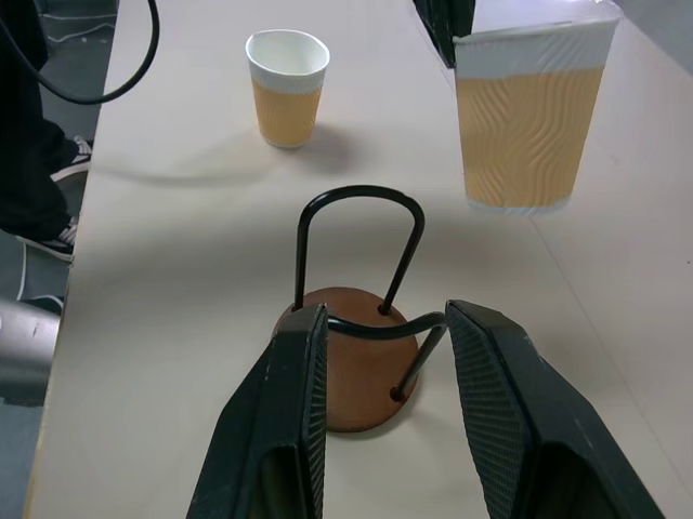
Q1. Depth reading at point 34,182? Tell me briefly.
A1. Along the camera's viewing axis, point 34,182 is 102.7 cm out.

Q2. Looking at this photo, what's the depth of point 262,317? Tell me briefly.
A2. Point 262,317 appears at a camera distance of 30.3 cm.

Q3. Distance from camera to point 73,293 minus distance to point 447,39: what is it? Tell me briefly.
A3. Along the optical axis, point 73,293 is offset behind point 447,39 by 9.1 cm.

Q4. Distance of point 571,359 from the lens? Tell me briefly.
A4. The distance from the camera to point 571,359 is 32.2 cm.

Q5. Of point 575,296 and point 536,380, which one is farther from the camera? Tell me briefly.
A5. Out of point 536,380 and point 575,296, the one further from the camera is point 575,296.

